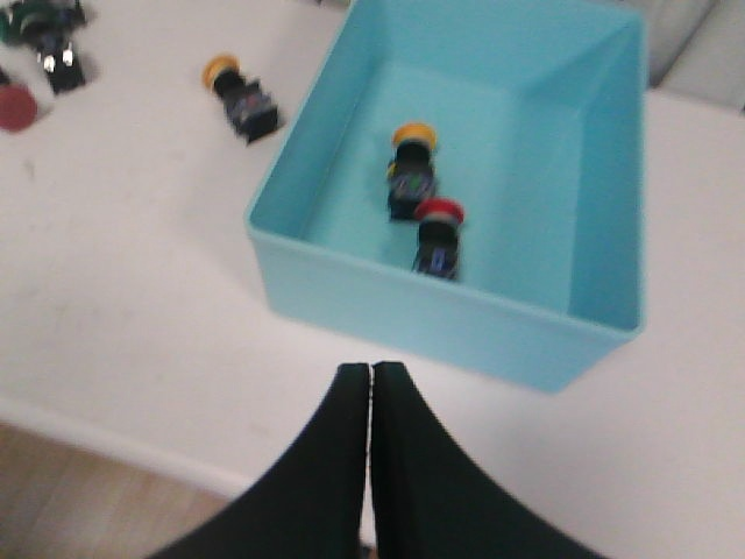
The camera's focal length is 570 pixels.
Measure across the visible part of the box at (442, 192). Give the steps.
Real size ≈ 24.9 cm
Edges: (260, 190), (641, 196)
Apparent size = sqrt((641 - 260)^2 + (196 - 190)^2) = 381 px
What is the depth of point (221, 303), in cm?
42.0
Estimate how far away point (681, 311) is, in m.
0.462
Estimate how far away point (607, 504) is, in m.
0.373
